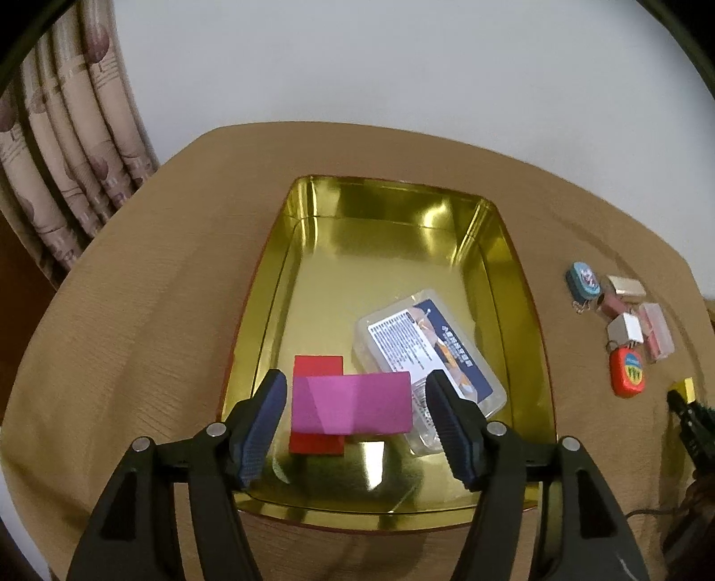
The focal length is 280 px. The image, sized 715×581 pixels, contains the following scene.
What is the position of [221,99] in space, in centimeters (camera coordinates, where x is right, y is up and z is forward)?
(-25.9, 39.7, 37.7)

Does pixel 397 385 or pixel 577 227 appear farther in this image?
pixel 577 227

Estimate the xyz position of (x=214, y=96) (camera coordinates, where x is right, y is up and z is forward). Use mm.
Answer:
(-277, 408, 370)

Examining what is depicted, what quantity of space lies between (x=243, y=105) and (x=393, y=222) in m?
0.419

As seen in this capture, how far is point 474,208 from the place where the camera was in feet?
0.667

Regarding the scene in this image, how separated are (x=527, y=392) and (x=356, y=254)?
0.508 ft

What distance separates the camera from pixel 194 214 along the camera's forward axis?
25.1 centimetres

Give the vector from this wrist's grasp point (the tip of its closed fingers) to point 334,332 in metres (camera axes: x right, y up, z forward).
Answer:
(-0.014, 0.018, 0.047)

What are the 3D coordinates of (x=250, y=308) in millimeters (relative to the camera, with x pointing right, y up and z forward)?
(-56, -1, 138)

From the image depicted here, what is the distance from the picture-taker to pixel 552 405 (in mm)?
108

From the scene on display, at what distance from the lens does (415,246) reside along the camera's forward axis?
21.9 cm

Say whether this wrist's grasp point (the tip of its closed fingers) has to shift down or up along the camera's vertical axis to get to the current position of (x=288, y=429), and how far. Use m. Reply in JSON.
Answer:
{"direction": "down", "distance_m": 0.035}

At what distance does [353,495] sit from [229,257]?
0.199m

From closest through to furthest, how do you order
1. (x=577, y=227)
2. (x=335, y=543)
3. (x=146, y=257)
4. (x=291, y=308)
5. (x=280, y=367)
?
1. (x=335, y=543)
2. (x=280, y=367)
3. (x=291, y=308)
4. (x=146, y=257)
5. (x=577, y=227)

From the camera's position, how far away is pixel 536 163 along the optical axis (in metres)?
0.344

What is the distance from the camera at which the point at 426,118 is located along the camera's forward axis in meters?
0.353

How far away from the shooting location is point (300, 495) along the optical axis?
0.123 m

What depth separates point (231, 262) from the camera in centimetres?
21.1

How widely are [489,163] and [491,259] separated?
23.2 cm

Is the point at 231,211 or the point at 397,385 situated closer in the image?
the point at 397,385

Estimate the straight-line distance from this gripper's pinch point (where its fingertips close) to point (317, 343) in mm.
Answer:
50

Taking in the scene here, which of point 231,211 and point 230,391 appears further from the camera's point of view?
point 231,211

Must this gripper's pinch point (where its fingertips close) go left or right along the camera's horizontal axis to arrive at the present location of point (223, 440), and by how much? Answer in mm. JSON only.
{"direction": "left", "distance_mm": 36}

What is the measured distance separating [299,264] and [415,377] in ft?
0.401

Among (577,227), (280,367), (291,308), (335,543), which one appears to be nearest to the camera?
(335,543)

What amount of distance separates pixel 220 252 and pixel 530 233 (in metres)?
0.307

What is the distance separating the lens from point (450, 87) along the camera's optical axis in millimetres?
300
